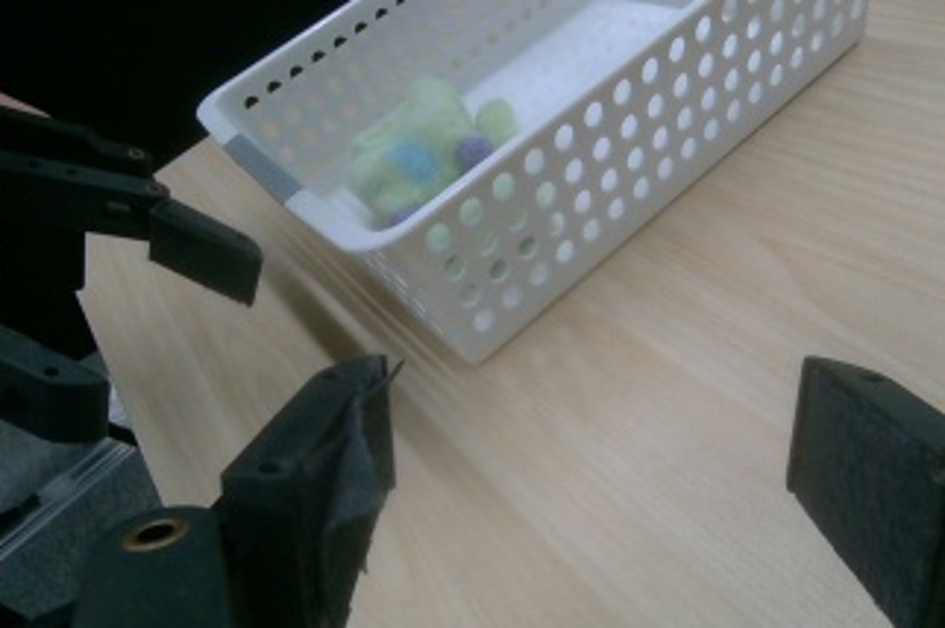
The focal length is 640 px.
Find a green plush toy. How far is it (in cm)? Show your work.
Pixel: (427, 142)
Edges: (358, 195), (465, 108)
Apparent size = √((465 - 358)² + (195 - 108)²) = 138 px
True size ≈ 6.5 cm
Depth = focal length · true size / apparent size = 640 · 6.5 / 138 = 30.1 cm
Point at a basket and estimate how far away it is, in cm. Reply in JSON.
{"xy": [641, 80], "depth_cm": 23.6}
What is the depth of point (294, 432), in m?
0.075
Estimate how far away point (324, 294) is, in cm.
33.4
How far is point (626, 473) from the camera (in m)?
0.221
